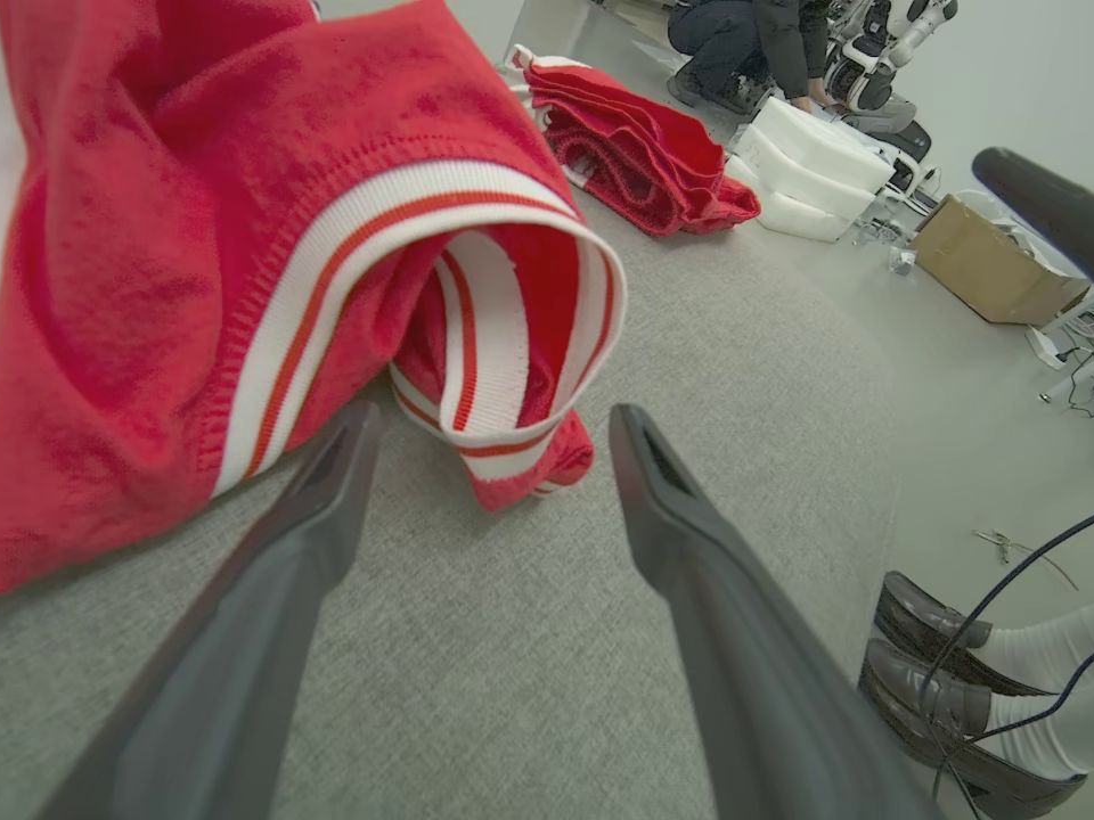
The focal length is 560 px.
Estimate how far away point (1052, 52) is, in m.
2.50
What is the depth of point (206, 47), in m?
0.11
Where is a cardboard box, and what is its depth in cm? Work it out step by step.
Pixel: (984, 257)
Edge pixels: (921, 227), (1058, 314)
Apparent size = sqrt((1058 - 921)^2 + (314 - 227)^2) = 162 px
Physical size ≈ 59.1 cm
Depth = focal length * physical size / apparent size = 560 * 59.1 / 162 = 204.3 cm
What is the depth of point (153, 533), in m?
0.12
